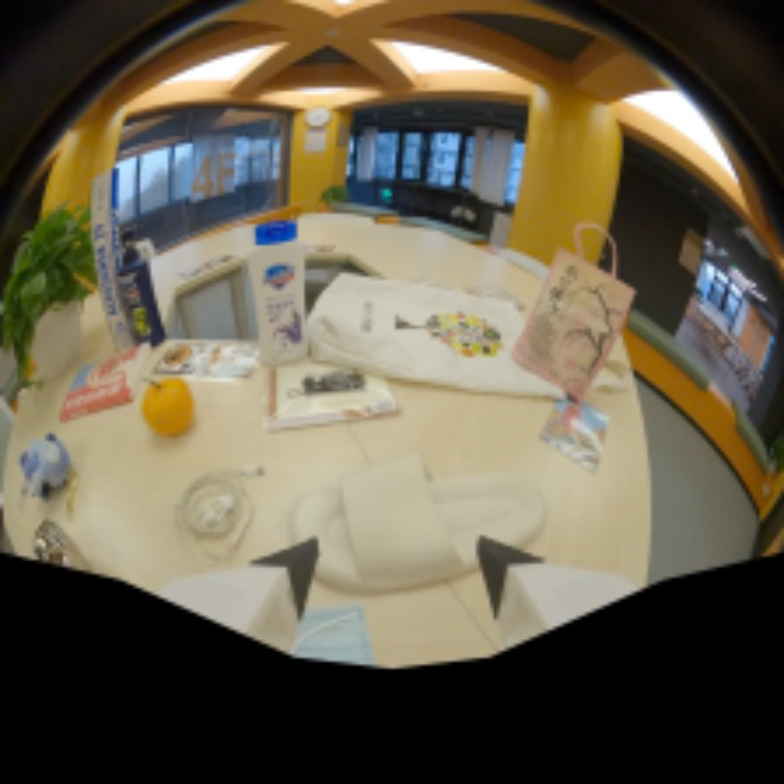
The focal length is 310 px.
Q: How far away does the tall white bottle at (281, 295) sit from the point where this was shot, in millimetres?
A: About 362 mm
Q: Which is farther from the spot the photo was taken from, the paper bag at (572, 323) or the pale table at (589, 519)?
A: The paper bag
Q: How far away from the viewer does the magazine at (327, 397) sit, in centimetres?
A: About 37.9 cm
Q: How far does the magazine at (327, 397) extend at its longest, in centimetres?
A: About 15.2 cm
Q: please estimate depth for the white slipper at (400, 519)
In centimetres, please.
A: About 23.1 cm
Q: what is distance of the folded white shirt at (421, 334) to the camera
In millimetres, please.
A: About 512 mm
